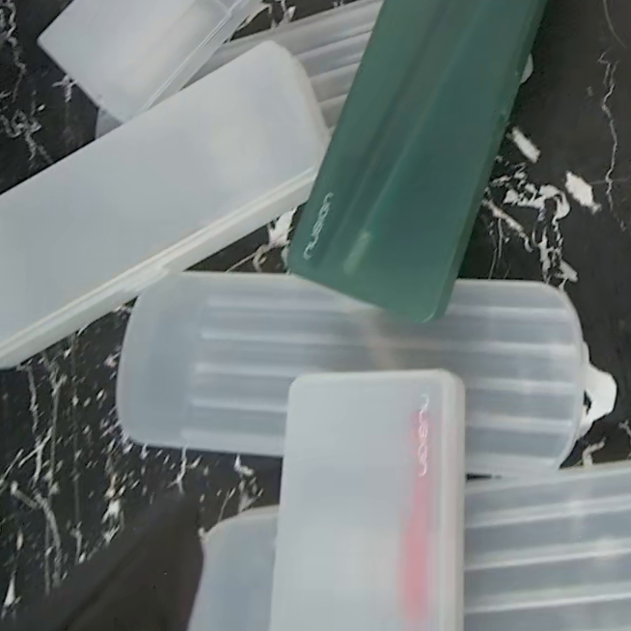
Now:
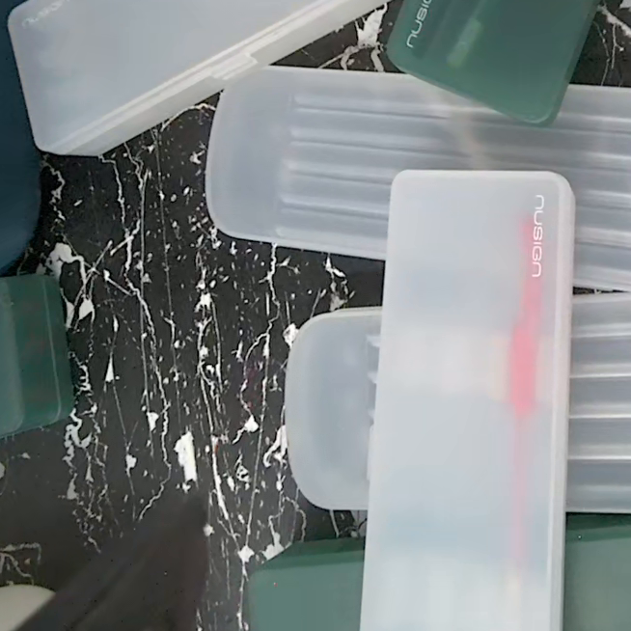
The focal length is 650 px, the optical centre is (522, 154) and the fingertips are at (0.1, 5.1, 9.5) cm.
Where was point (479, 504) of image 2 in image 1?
out of view
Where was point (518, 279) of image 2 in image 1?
[408, 477]
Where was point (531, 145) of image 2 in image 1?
[427, 337]
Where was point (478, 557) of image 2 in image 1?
out of view
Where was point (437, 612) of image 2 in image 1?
out of view
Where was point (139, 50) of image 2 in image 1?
[59, 264]
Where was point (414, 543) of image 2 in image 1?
out of view
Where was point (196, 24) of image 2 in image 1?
[114, 237]
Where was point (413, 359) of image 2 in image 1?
[309, 564]
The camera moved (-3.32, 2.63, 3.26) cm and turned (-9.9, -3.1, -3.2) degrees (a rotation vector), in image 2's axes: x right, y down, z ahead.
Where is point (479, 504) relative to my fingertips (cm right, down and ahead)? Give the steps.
In image 1: out of view, so can't triangulate
Estimated depth ≈ 22.5 cm
Right of the camera ≈ -1.5 cm
Down from the camera ≈ 11.3 cm
From the fingertips = (right, down, depth) - fingertips = (-1.5, 11.3, 22.5) - (0.1, 5.1, 9.5) = (-1.6, 6.2, 13.0) cm
Would the fingertips close on that exact spot? no
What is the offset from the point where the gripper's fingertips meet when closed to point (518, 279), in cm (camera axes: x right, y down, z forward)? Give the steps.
In image 1: (408, 477)
Lens distortion: small
With the camera's turn undone = (408, 477) rotated by (9.9, 3.1, 3.2) degrees = (437, 340)
Shift in x = 437 - 518 = -81 px
Pixels from centre = 437 - 522 = -85 px
Depth = (focal length * move right - pixels from centre * move ahead) / shift = (650 * (-3.32) - (-85) * 3.26) / (-81) = (-2158 - (-277.1)) / (-81) = -1880.9 / (-81) = 23.2 cm
Right of the camera ≈ -0.1 cm
Down from the camera ≈ 4.1 cm
From the fingertips = (right, down, depth) - fingertips = (-0.1, 4.1, 23.2) - (0.1, 5.1, 9.5) = (-0.2, -1.0, 13.7) cm
Would the fingertips close on that exact spot? no
